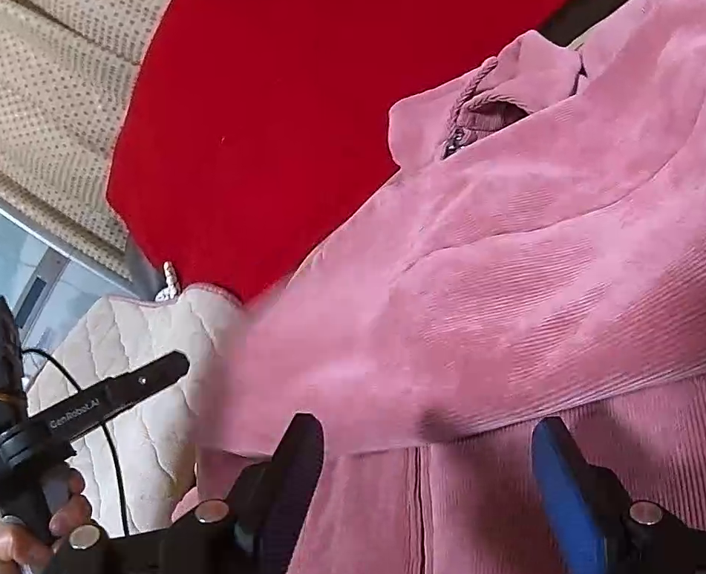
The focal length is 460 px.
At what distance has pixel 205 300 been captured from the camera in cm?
67.2

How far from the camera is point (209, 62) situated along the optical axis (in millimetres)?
583

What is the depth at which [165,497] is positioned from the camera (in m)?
0.524

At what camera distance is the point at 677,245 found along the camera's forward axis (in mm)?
90

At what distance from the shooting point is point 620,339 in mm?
97

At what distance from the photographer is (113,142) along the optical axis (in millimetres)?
1058

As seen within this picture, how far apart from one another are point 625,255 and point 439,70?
350 mm

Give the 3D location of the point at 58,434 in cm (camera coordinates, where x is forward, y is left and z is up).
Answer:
(23.1, 18.7, -8.7)

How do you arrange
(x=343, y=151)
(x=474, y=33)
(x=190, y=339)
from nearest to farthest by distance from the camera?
(x=474, y=33), (x=343, y=151), (x=190, y=339)

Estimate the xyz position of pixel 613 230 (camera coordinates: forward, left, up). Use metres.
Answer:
(0.114, -0.073, 0.017)

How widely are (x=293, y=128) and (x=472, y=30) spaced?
9.93 inches

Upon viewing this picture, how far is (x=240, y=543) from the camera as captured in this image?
7.2 cm

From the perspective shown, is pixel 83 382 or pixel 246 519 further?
pixel 83 382

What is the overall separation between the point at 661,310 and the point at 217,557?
10.8 centimetres

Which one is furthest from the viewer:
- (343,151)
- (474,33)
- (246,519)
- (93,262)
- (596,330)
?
(93,262)

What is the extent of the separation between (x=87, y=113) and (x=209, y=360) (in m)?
0.835

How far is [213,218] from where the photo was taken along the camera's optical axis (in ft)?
2.313

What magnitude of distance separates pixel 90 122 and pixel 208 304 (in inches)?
29.89

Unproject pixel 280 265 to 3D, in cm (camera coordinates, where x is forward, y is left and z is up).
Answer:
(63.5, 10.1, 3.0)

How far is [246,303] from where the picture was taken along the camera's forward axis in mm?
720

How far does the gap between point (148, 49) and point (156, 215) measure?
0.319m

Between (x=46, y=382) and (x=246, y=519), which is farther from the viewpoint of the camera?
(x=46, y=382)

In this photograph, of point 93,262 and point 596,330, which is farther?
point 93,262
